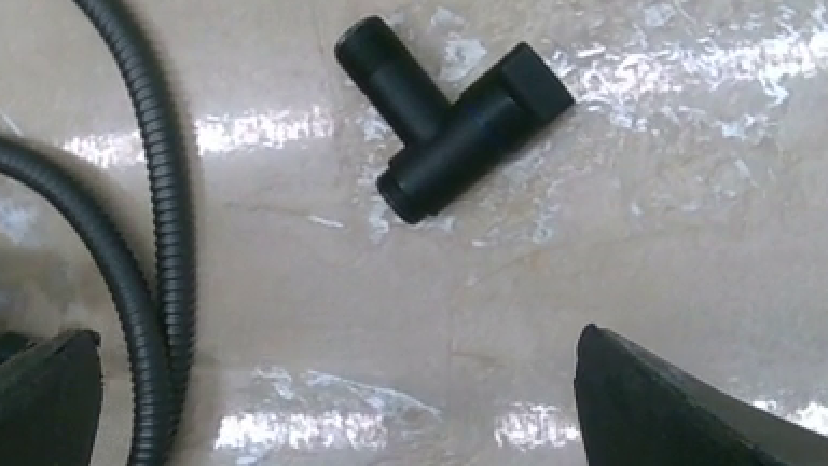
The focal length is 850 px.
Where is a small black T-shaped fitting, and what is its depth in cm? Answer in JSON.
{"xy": [458, 141], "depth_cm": 25.7}
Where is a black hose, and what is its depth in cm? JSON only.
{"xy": [160, 331], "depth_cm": 30.0}
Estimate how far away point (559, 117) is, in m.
0.270
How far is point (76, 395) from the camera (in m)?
0.136
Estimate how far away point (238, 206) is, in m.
0.307
